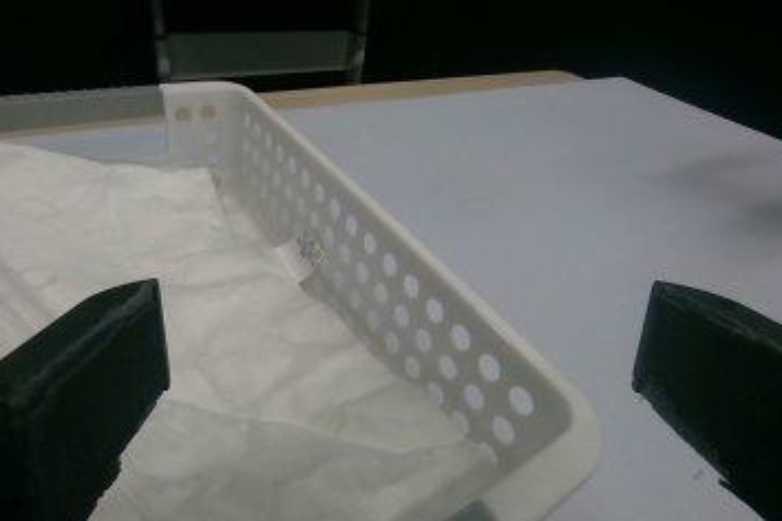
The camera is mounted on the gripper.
I'm about to grab the small care label at (x=301, y=252). How wide is it (cm)?
1.9cm

distance the cloth at (x=290, y=438) and the small care label at (x=301, y=252)
Use cm.
9.8cm

